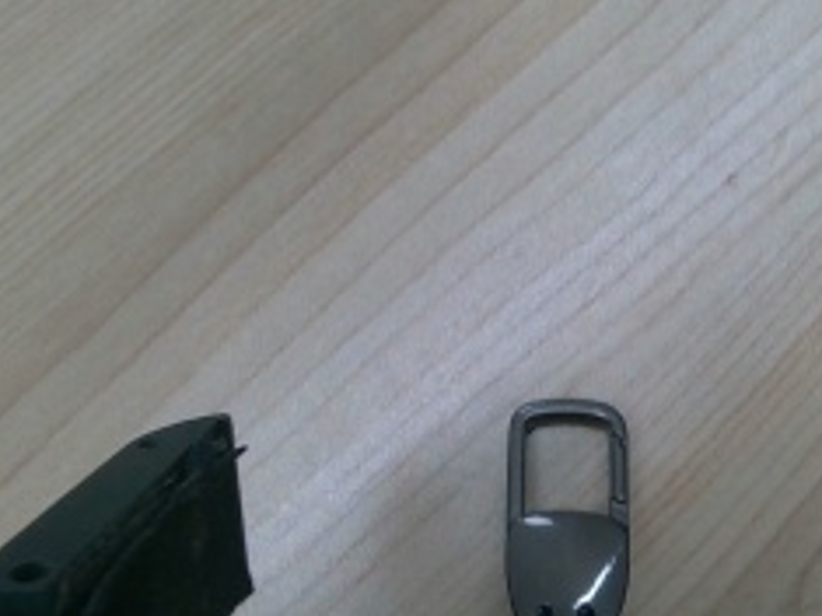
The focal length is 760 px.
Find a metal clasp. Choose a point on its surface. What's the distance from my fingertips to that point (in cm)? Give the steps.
Where the fingertips would meet: at (547, 456), depth ≈ 11.4 cm
Metal clasp: at (568, 544), depth ≈ 12.6 cm
Forward = object depth - fingertip depth = 12.6 - 11.4 = 1.2 cm
Right of the fingertips ≈ 0.5 cm
Down from the fingertips ≈ 1.5 cm
Total distance = √(forward² + right² + down²) = √(1.2² + 0.5² + 1.5²) = 2.0 cm
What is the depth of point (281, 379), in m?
0.150
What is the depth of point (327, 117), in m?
0.153
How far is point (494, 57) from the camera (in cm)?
15.1
